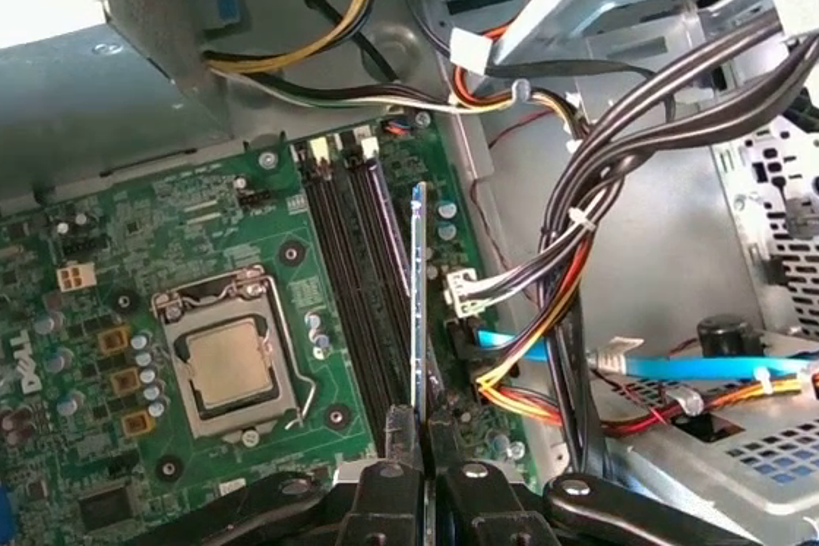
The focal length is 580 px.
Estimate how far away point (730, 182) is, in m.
0.30
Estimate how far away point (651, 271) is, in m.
0.30
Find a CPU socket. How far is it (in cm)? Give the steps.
Position in the image: (224, 322)
Opposite edges: (212, 278), (259, 431)
Size in pixels = √((259 - 212)² + (431 - 278)²) = 160 px
Physical size ≈ 7.0 cm
Depth = focal length · physical size / size in pixels = 580 · 7.0 / 160 = 25.4 cm
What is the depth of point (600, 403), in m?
0.22
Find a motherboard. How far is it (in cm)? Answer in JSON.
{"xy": [163, 340], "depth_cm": 25.1}
